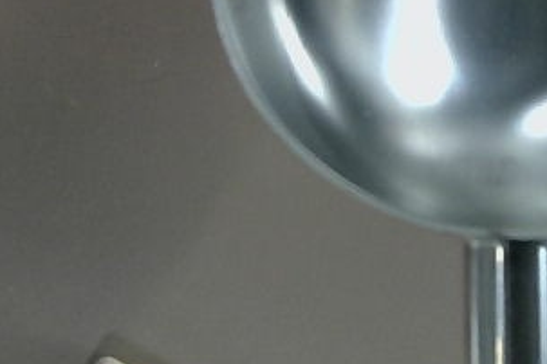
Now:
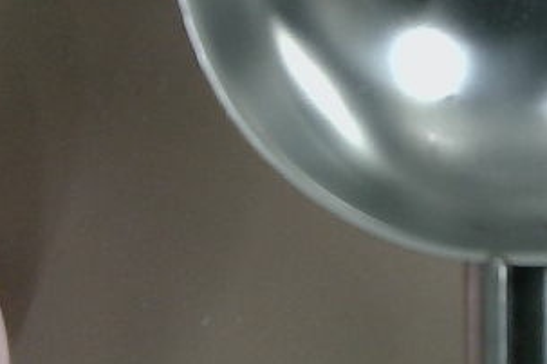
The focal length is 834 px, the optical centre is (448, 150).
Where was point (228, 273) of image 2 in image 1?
out of view
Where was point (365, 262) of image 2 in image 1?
out of view
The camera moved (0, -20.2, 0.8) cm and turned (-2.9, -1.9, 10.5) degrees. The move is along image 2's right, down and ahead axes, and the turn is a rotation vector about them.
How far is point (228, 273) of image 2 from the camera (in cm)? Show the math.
Match in image 1: out of view, so can't triangulate
Estimated depth ≈ 34.0 cm
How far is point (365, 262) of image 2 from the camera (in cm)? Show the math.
Match in image 1: out of view, so can't triangulate
Estimated depth ≈ 34.6 cm
